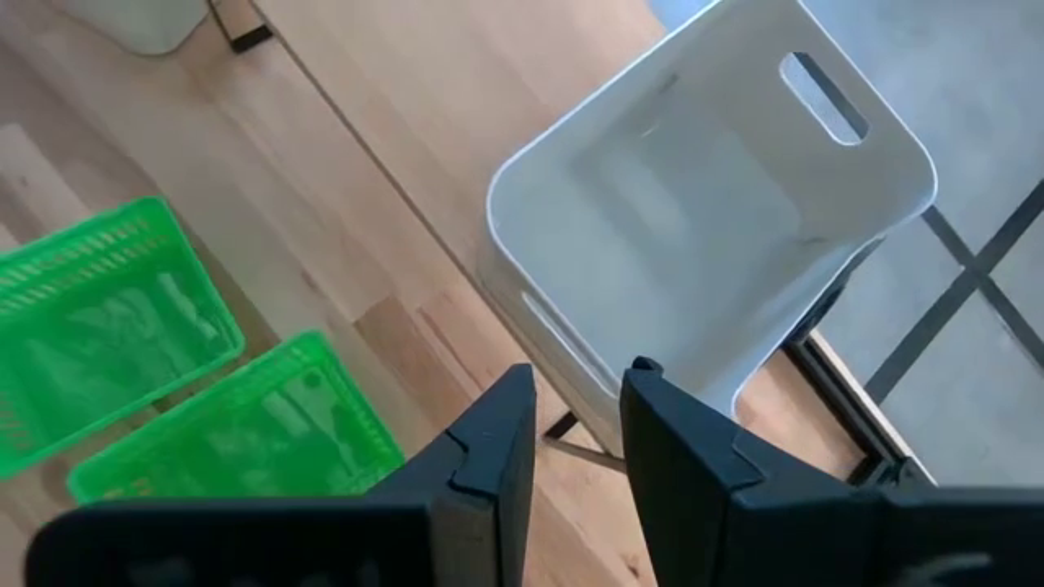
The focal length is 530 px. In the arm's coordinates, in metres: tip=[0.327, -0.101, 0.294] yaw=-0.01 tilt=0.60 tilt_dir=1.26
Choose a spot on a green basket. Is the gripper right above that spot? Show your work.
Green basket: at (118, 325)
Spot straight below the gripper: (461, 400)
Offset right in the picture ≈ -0.233 m
Offset up in the picture ≈ 0.047 m
Picture right, in the arm's axes = (cos(yaw), sin(yaw)) = (cos(-0.01), sin(-0.01)) = (1.000, -0.010)
Picture up, in the arm's axes = (-sin(yaw), cos(yaw)) = (0.010, 1.000)
Move = offset right * picture right + offset up * picture up = -0.233 * (1.000, -0.010) + 0.047 * (0.010, 1.000) = (-0.233, 0.049) m
Target = tip + move = (0.327, -0.101) + (-0.233, 0.049) = (0.094, -0.052) m
Length of the move = sqrt((-0.233)^2 + 0.049^2) = 0.238 m
Lined up (within 0.02 m)? 0.238 >= 0.02, so no
